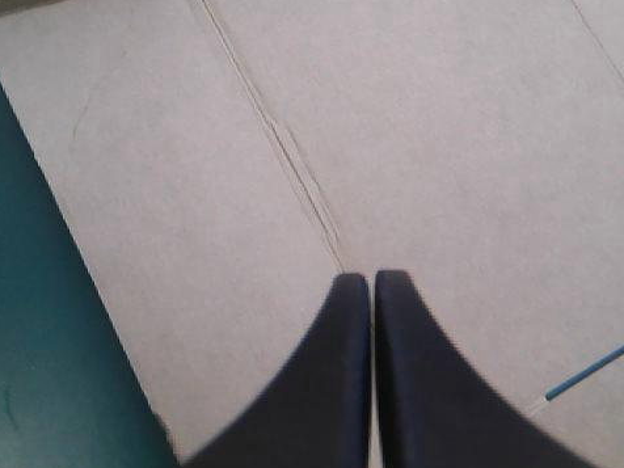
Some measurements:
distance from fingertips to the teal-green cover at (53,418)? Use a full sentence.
Right now, the teal-green cover at (53,418) is 236 millimeters from the gripper tips.

